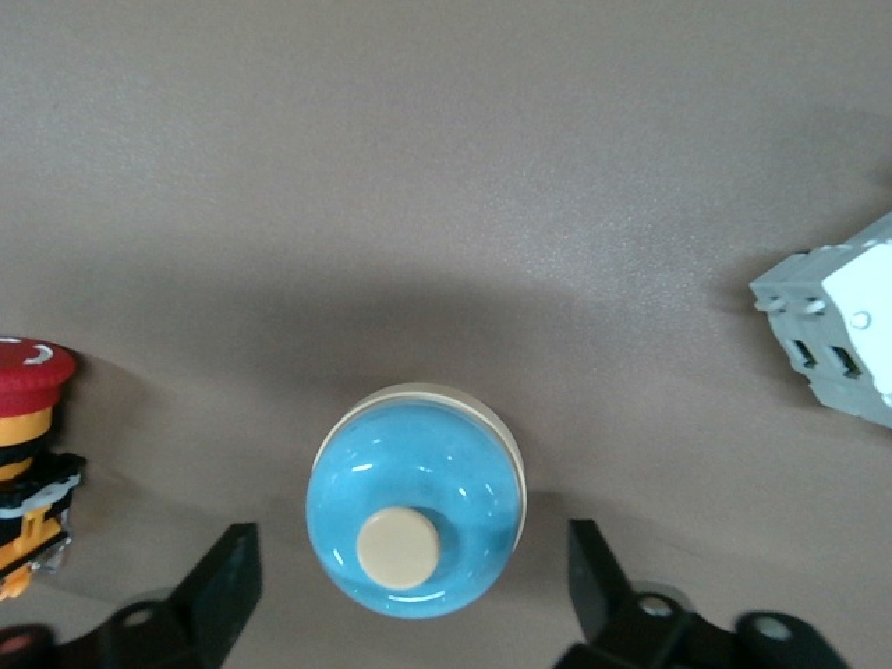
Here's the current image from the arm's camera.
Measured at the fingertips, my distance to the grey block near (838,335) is 125mm.
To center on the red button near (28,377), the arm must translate left.
